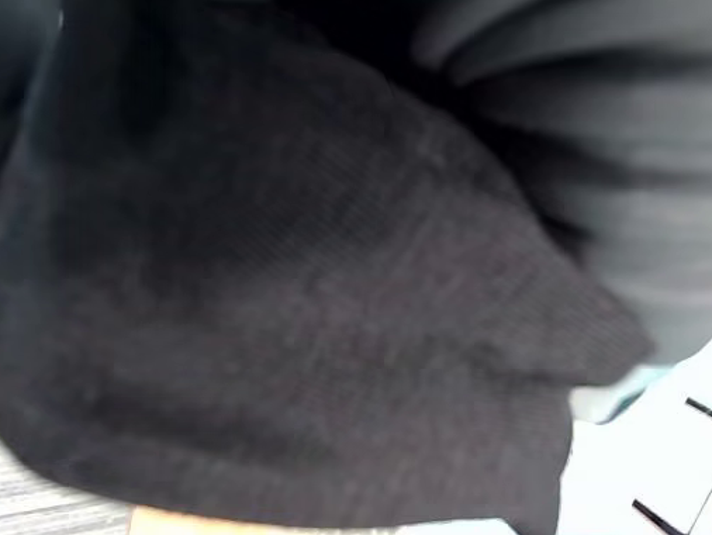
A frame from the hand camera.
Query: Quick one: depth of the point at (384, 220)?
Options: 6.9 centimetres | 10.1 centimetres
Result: 6.9 centimetres
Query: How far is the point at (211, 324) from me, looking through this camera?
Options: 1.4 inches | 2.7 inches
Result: 2.7 inches
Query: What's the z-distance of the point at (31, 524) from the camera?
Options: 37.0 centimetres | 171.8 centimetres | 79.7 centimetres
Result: 79.7 centimetres
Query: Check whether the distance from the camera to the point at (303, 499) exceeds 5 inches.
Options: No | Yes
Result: No
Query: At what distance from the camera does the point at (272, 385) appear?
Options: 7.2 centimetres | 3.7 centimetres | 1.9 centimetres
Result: 7.2 centimetres
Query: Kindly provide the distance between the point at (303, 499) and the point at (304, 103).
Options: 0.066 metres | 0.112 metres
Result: 0.066 metres
